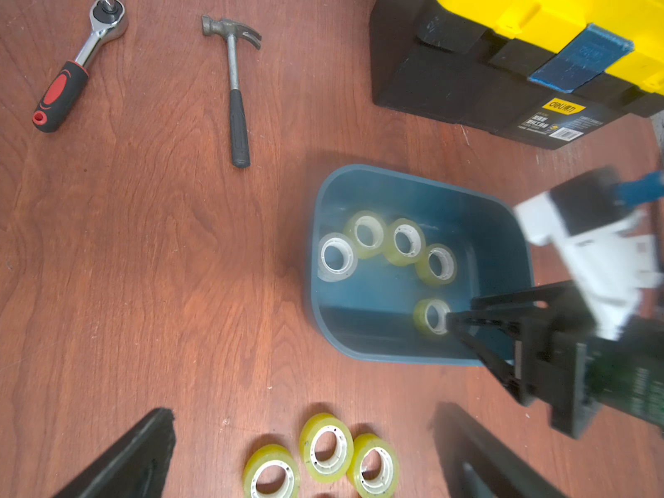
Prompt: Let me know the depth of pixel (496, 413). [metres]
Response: 0.339

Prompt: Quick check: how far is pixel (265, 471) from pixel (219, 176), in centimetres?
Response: 26.8

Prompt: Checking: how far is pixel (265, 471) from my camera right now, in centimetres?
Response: 24.1

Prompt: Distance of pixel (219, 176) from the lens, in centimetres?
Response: 28.4

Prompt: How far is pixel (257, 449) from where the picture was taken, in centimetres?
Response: 24.2

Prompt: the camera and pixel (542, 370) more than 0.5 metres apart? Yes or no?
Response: no

